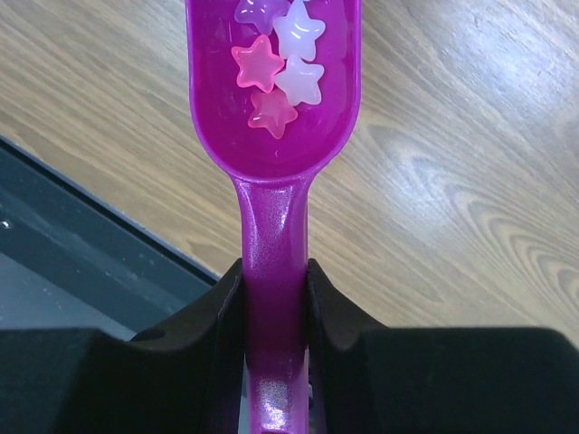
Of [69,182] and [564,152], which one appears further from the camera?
[69,182]

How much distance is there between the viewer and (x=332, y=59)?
0.113m

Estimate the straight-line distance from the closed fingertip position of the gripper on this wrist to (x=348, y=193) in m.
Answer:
0.120

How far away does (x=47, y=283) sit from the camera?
37.4cm

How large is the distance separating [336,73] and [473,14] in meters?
0.124

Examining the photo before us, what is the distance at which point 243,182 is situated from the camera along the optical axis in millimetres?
114

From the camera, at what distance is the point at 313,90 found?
0.375ft

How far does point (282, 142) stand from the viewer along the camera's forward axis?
0.117 meters

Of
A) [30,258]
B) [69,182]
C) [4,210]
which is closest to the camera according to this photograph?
[69,182]

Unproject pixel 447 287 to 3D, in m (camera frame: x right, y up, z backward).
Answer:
(0.122, -0.054, -0.278)

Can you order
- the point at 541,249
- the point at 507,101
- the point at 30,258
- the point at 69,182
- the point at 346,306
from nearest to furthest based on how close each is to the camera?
the point at 346,306 < the point at 507,101 < the point at 541,249 < the point at 69,182 < the point at 30,258

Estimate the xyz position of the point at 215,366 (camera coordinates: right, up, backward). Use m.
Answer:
(-0.016, -0.032, -0.076)

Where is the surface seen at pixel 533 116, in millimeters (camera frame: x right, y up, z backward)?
(140, 60, -204)

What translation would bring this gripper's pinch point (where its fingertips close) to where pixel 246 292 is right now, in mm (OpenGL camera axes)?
(-9, -5, 30)

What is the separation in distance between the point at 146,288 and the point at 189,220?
0.105 metres

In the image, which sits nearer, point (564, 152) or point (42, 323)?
point (564, 152)

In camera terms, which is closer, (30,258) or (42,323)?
(30,258)

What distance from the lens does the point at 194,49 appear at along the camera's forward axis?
0.112m

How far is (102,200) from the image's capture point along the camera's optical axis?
302 millimetres

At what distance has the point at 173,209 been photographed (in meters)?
0.291

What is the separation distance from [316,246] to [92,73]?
0.203 metres

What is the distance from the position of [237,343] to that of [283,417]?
1.62 inches

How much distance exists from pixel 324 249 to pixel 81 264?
243mm

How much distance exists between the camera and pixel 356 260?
282 millimetres

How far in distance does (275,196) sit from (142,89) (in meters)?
0.179

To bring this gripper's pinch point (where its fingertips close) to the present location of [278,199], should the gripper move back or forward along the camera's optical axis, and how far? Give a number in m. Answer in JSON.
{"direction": "back", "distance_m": 0.034}

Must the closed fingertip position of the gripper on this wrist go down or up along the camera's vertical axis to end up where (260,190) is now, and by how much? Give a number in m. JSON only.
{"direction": "up", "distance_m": 0.029}
